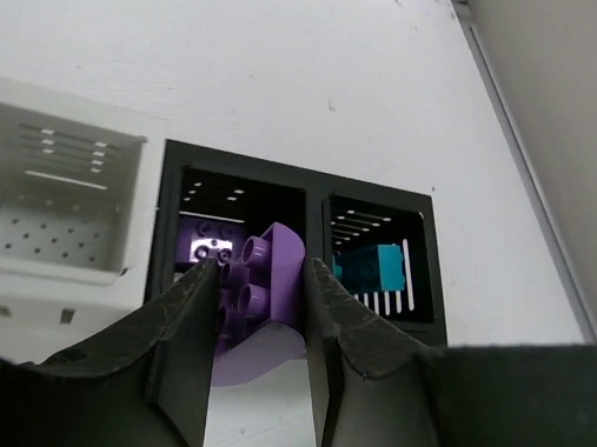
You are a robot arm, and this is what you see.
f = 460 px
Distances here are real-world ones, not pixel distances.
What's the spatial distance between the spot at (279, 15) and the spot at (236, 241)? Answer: 30 centimeters
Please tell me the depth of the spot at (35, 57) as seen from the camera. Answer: 36 centimeters
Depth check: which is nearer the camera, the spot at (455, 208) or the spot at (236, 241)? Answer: the spot at (236, 241)
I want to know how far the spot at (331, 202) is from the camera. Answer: 30 centimeters
